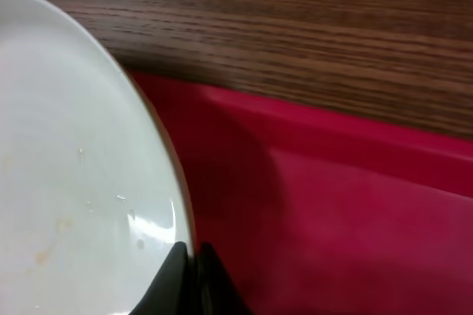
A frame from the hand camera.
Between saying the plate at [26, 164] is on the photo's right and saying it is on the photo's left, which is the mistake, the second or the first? the first
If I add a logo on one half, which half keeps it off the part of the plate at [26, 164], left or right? right
